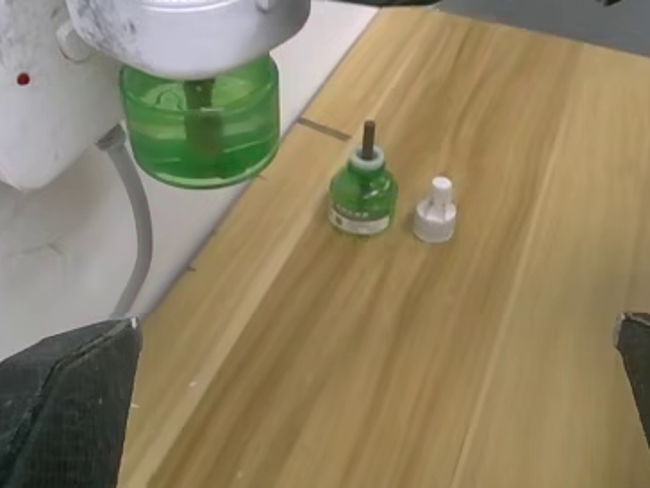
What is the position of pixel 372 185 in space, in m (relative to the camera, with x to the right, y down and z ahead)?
(0.030, -0.036, 0.441)

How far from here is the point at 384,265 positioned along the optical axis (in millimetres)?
444

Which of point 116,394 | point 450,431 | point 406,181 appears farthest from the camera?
point 406,181

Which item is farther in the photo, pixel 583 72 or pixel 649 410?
pixel 583 72

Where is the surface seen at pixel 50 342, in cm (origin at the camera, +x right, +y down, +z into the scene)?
(-3.5, 1.3, 9.1)

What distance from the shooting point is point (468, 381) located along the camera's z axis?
1.258ft

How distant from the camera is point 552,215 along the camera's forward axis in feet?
1.54

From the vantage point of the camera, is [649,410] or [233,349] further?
[233,349]

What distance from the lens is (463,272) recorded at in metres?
0.43

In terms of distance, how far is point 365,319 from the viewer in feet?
1.37

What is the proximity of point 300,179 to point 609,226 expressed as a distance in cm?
21.2

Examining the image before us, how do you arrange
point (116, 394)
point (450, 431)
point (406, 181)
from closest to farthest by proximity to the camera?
point (116, 394) < point (450, 431) < point (406, 181)

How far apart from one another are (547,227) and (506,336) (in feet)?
0.31

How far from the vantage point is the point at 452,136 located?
530 millimetres

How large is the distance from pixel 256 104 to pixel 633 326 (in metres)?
0.12

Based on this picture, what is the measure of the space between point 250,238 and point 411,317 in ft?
0.41

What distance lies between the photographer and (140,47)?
16.5cm

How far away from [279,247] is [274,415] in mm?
127

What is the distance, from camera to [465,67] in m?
0.60

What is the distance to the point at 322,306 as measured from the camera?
42.8 centimetres

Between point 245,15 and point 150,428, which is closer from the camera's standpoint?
point 245,15

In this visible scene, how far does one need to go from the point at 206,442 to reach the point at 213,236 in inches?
6.04

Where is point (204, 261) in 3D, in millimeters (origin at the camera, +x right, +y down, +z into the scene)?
(-77, 12, 459)
